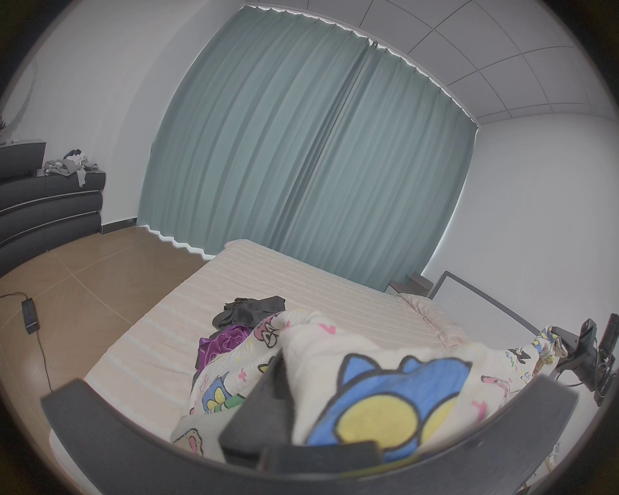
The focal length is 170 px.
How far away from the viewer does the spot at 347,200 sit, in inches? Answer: Estimated at 58.2 inches.
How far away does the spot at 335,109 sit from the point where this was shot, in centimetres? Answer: Close to 122.0 centimetres.
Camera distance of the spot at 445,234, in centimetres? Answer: Roughly 165.4 centimetres from the viewpoint.
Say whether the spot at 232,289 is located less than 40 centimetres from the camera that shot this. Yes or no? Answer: No
